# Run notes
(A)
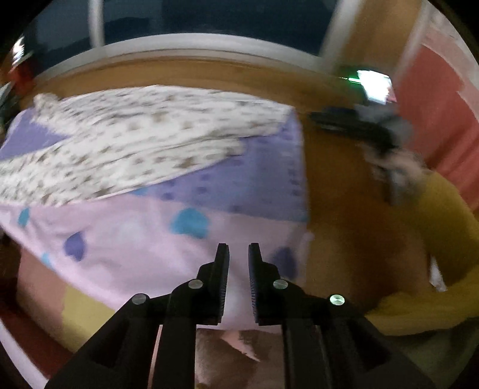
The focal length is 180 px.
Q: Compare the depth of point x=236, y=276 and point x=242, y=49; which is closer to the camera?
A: point x=236, y=276
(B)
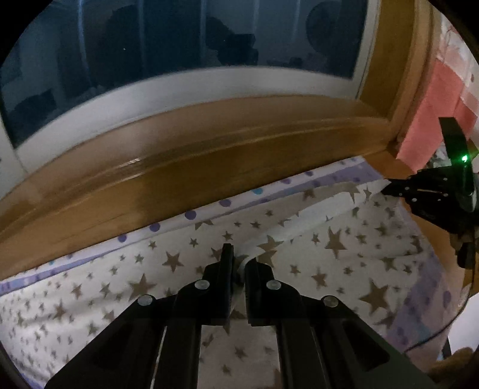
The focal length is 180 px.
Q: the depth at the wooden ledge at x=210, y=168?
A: 18.1 centimeters
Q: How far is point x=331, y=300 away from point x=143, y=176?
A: 16.7 centimeters
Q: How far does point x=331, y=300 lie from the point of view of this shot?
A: 6.4 centimeters
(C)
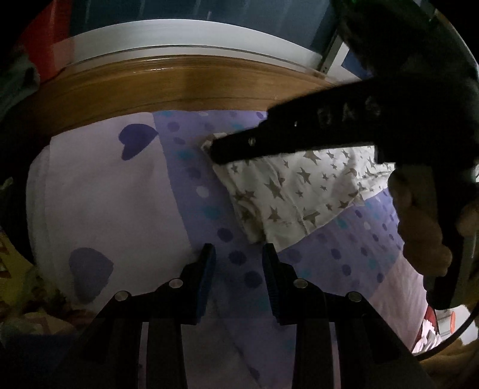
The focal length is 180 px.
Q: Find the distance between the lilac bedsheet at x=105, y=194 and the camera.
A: 11.4 centimeters
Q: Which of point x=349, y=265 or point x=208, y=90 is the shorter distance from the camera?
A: point x=349, y=265
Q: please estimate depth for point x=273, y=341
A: 9.6 centimeters
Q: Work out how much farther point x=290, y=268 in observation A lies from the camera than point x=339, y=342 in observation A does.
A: 16.1 centimeters
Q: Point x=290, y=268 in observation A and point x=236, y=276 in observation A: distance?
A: 6.6 centimeters
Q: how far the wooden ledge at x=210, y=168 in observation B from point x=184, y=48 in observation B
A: 16.0 centimeters
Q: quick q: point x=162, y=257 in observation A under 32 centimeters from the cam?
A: yes
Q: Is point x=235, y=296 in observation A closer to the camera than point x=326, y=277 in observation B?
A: no
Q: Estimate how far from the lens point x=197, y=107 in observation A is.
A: 28.1 centimeters
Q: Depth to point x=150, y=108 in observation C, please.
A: 16.1 centimeters
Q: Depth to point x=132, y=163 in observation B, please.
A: 15.0 centimeters
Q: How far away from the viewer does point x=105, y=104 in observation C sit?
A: 12.8 centimeters
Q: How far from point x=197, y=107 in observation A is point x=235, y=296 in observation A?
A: 29.0 centimeters
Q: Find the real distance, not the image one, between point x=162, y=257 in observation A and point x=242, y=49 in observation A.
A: 45.6 centimeters
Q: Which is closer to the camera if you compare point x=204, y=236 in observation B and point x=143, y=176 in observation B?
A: point x=143, y=176 in observation B
